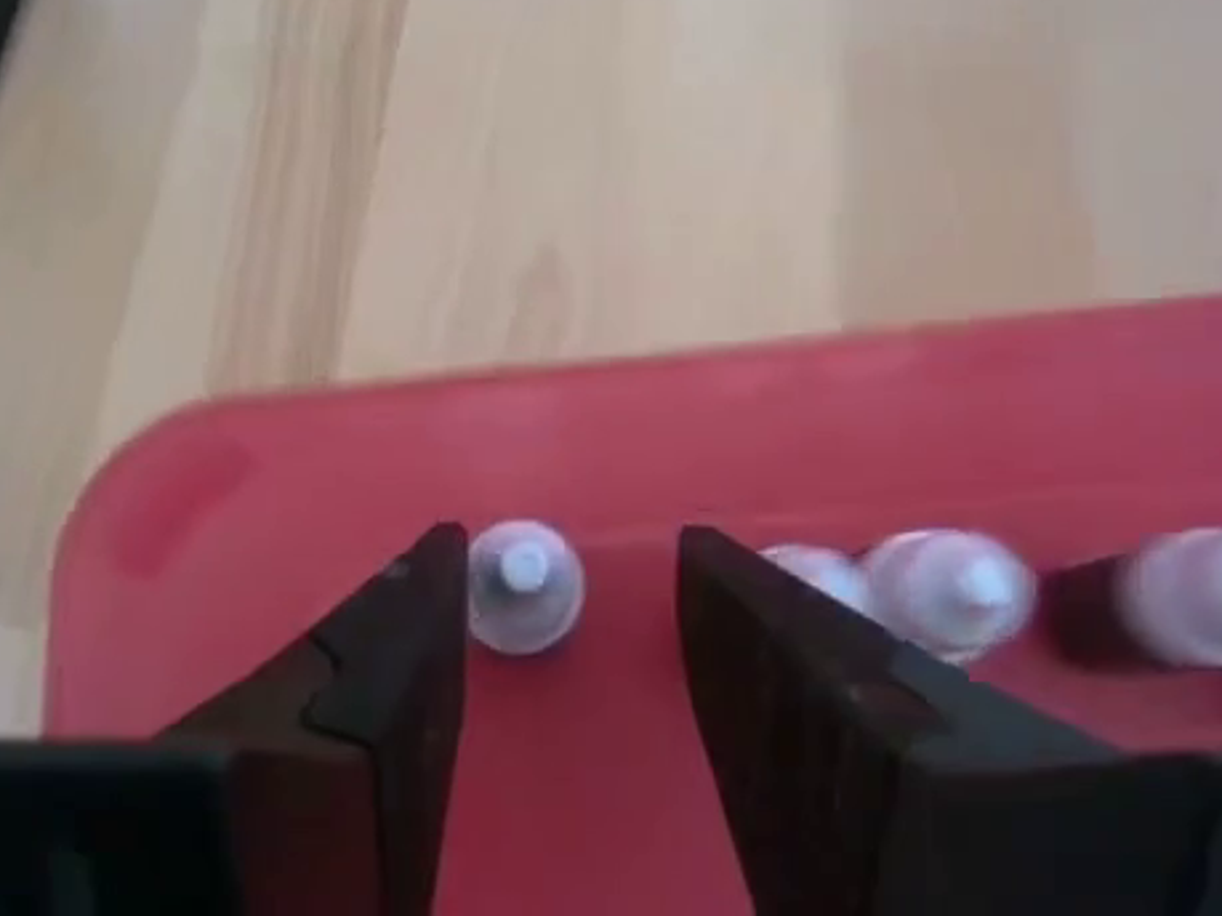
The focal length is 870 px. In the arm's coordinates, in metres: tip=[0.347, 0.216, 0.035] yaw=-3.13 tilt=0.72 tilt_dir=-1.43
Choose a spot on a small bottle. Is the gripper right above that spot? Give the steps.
Small bottle: pixel (523, 592)
Where the gripper would land: (584, 599)
Offset right in the picture ≈ -0.008 m
Offset up in the picture ≈ 0.000 m
Picture right, in the arm's axes = (cos(yaw), sin(yaw)) = (cos(-3.13), sin(-3.13)) = (-1.000, -0.012)
Picture up, in the arm's axes = (-sin(yaw), cos(yaw)) = (0.012, -1.000)
Move = offset right × picture right + offset up × picture up = -0.008 × (-1.000, -0.012) + 0.000 × (0.012, -1.000) = (0.008, 0.000) m
Goal = tip + move = (0.347, 0.216) + (0.008, 0.000) = (0.355, 0.216) m
Length of the move = √(0.008² + 0.000²) = 0.008 m
Lined up (within 0.02 m)? 0.008 < 0.02, so yes
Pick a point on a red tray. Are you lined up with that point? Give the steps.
Red tray: pixel (315, 491)
Where the gripper would land: (584, 599)
Offset right in the picture ≈ -0.048 m
Offset up in the picture ≈ 0.025 m
Picture right, in the arm's axes = (cos(yaw), sin(yaw)) = (cos(-3.13), sin(-3.13)) = (-1.000, -0.012)
Picture up, in the arm's axes = (-sin(yaw), cos(yaw)) = (0.012, -1.000)
Move = offset right × picture right + offset up × picture up = -0.048 × (-1.000, -0.012) + 0.025 × (0.012, -1.000) = (0.048, -0.024) m
Goal = tip + move = (0.347, 0.216) + (0.048, -0.024) = (0.395, 0.192) m
Length of the move = √(0.048² + (-0.024)²) = 0.054 m
Lined up (within 0.02 m)? 0.054 ≥ 0.02, so no
